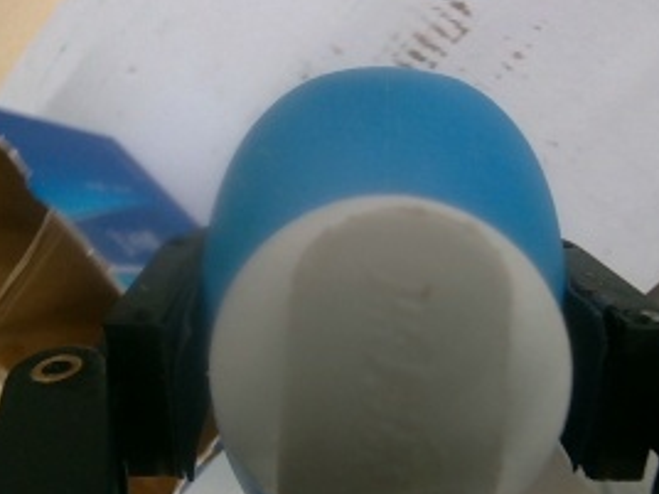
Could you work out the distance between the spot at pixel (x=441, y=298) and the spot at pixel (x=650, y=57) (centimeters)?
Around 39.3 centimeters
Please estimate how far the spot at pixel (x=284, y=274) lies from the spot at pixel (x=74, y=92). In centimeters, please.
Around 46.3 centimeters
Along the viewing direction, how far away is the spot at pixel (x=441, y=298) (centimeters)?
Around 6.7 centimeters
